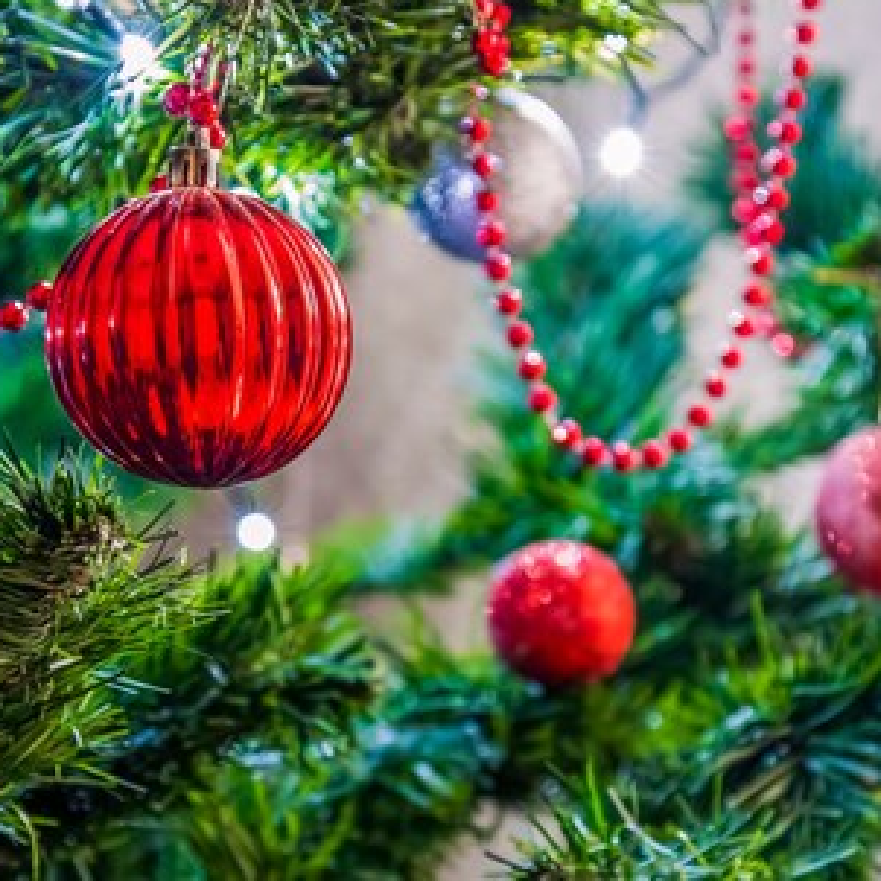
Q1. How wide do my fingers need to spread to hold the glossy red ornament at pixel (199, 336)? I need it in centimeters.
A1. 6.5

Q2. I'm wondering whether the silver ornament at pixel (517, 182) is less wide than 2 cm.
A2. No.

Q3. Which is the far one, the glossy red ornament at pixel (199, 336) or the silver ornament at pixel (517, 182)?
A3. silver ornament

Q4. Measure the straight-line distance from the glossy red ornament at pixel (199, 336) to the silver ornament at pixel (517, 182). I need it in centimeters.
A4. 16.3

